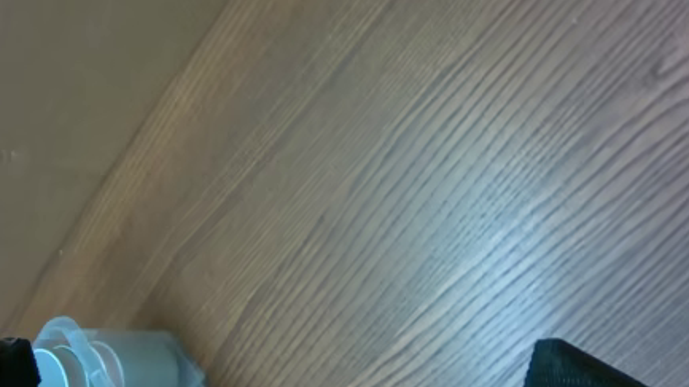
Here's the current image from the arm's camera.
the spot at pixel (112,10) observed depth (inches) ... 19
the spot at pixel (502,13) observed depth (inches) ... 17
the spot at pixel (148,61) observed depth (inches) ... 21
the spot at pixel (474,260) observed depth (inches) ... 16
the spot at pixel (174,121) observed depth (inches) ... 22
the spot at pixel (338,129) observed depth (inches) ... 19
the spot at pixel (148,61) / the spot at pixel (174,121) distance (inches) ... 3
